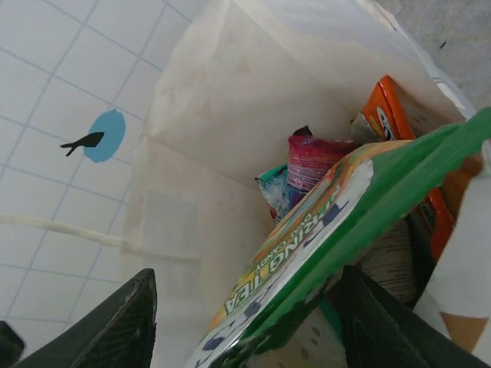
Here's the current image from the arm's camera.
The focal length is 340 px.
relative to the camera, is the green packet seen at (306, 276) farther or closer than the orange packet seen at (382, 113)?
closer
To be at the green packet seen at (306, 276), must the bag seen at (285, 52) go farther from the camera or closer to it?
closer
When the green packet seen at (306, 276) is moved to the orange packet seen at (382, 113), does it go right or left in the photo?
right
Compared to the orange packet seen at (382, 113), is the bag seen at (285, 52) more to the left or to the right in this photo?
left
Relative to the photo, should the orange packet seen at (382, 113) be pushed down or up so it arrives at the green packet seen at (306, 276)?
down
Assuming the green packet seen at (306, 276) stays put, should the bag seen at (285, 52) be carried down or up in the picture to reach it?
down
